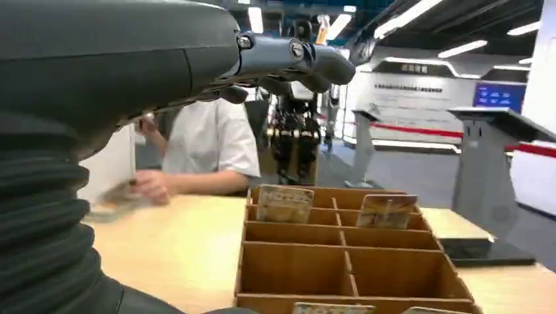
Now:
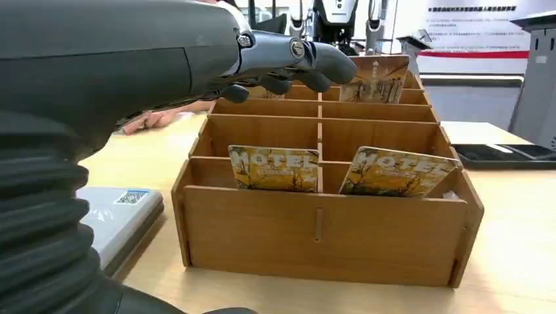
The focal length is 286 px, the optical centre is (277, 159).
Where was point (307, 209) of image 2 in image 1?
out of view
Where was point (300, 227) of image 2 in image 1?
out of view
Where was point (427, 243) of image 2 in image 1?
out of view
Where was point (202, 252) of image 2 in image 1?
out of view
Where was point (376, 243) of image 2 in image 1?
out of view
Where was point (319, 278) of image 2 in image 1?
out of view
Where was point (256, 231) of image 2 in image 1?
out of view
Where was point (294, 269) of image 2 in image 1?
out of view
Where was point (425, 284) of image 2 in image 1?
out of view
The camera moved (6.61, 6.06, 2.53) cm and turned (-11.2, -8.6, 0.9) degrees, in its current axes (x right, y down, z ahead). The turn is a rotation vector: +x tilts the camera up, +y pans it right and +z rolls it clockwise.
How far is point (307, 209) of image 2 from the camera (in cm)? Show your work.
Same point in image 1: out of view, so can't triangulate
Depth: about 17.7 cm
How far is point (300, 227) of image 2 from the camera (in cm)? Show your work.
Same point in image 1: out of view, so can't triangulate
Depth: about 18.2 cm
